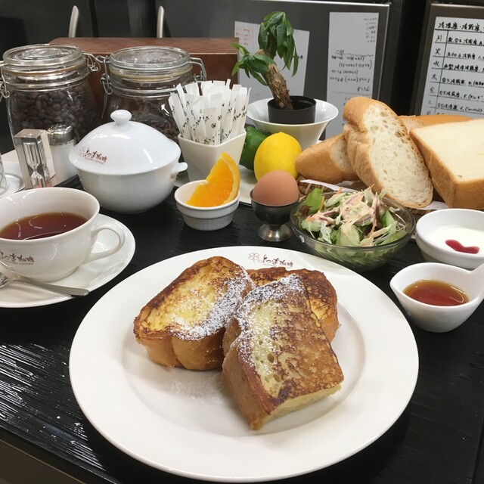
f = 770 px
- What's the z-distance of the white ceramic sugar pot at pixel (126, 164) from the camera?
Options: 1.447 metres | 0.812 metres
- 0.812 metres
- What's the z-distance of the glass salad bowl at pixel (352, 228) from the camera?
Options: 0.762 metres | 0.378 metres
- 0.762 metres
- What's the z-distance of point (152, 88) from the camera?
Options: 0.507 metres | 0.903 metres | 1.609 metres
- 0.903 metres
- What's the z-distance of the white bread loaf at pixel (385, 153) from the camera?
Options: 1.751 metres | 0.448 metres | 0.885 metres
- 0.885 metres
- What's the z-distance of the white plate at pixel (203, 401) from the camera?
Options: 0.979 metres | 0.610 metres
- 0.610 metres
